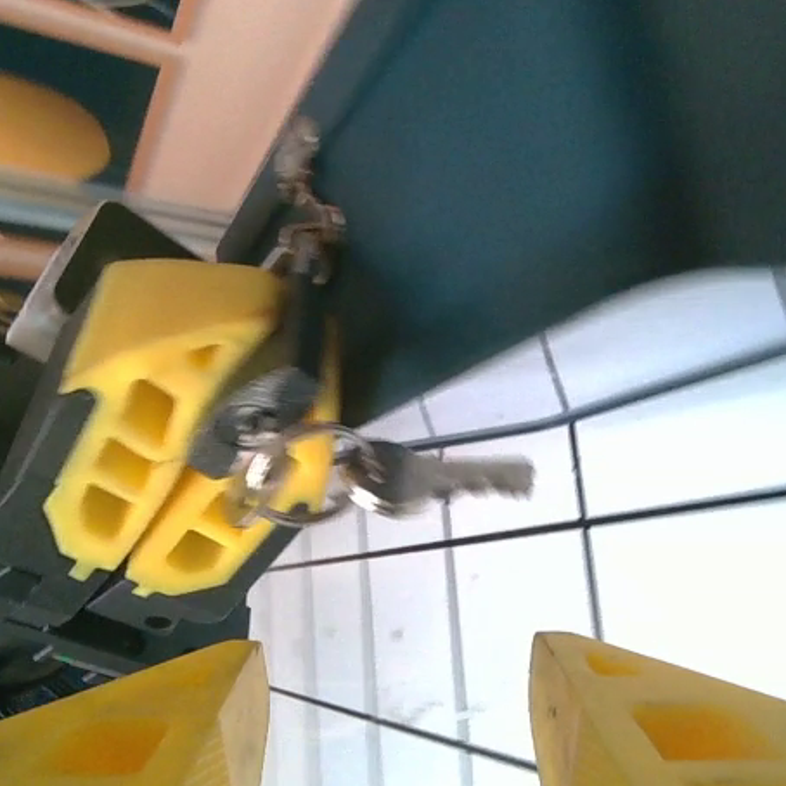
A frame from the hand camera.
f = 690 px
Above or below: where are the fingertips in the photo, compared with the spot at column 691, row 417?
Below

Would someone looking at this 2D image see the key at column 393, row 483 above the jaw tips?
Yes

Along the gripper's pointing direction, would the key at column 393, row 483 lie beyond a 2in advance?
No

